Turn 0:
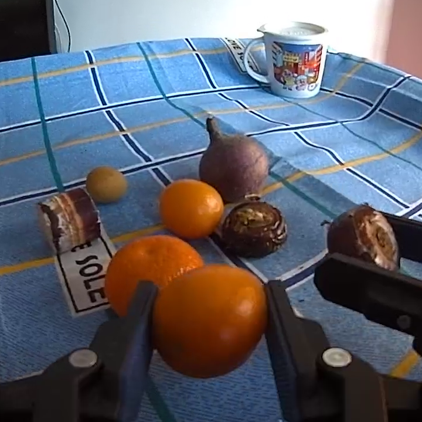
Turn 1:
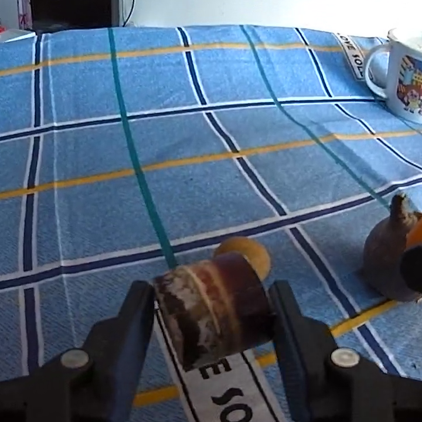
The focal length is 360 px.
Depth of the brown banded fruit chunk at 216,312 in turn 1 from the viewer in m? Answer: Around 0.099 meters.
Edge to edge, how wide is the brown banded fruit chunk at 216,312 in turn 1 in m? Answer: About 0.031 meters across.
